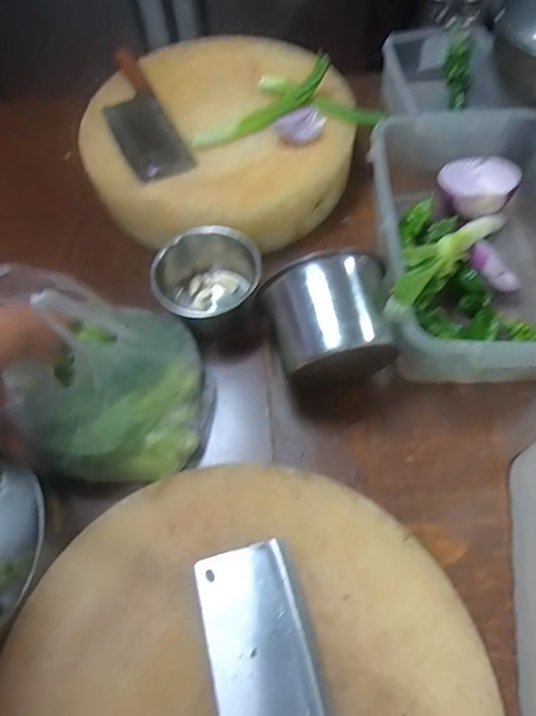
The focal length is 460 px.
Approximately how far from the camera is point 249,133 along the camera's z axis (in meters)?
0.669

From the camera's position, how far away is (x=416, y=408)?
56.2cm

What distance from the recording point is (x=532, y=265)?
629 millimetres

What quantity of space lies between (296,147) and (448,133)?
0.702 feet

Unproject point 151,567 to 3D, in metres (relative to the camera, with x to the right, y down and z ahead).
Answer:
(-0.106, 0.189, 0.421)

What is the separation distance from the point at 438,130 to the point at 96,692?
2.461 feet

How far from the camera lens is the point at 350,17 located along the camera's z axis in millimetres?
1323

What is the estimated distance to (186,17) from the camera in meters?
1.231

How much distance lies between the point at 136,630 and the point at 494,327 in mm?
497

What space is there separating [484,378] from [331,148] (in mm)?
375

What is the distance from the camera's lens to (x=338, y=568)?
0.416 metres

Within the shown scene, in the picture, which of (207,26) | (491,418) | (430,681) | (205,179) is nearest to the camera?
(430,681)

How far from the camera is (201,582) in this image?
411 millimetres

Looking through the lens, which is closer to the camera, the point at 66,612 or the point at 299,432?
the point at 66,612

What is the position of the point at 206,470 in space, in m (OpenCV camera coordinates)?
(-0.060, 0.110, 0.454)

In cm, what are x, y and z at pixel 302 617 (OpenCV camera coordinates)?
(2.9, 21.9, 39.3)

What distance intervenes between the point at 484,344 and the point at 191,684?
0.407 m

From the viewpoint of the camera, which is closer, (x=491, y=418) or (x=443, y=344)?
(x=443, y=344)

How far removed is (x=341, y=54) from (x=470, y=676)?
1551 millimetres

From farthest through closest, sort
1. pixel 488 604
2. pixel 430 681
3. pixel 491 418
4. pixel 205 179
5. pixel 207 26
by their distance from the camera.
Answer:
pixel 207 26 → pixel 205 179 → pixel 491 418 → pixel 488 604 → pixel 430 681

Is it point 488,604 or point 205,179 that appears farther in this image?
point 205,179

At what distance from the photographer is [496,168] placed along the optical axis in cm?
64.6

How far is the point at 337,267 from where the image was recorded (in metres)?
0.481
